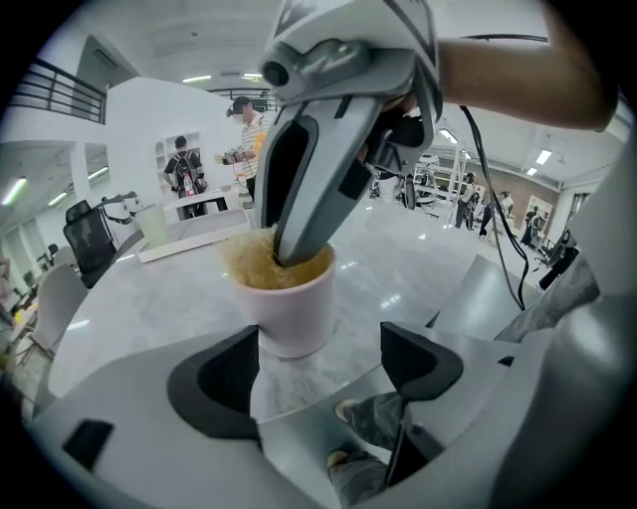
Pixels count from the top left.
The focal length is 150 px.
Query: What's the distance from my viewpoint to the cup @ [290, 313]?
Result: The camera sees the cup @ [290, 313] at a depth of 9.3 cm.
Query: dist the scrubber @ [250, 267] to the cup @ [290, 313]?
Result: The cup @ [290, 313] lies at a distance from the scrubber @ [250, 267] of about 4.4 cm.
Query: What's the straight distance from the point at [210, 318] over to the point at [349, 210]?
Result: In the real scene, the point at [210, 318] and the point at [349, 210] are separated by 20.2 cm, point to point.
Query: Guess how far the scrubber @ [250, 267] is from the lens.
Result: The scrubber @ [250, 267] appears at a camera distance of 10.4 cm.
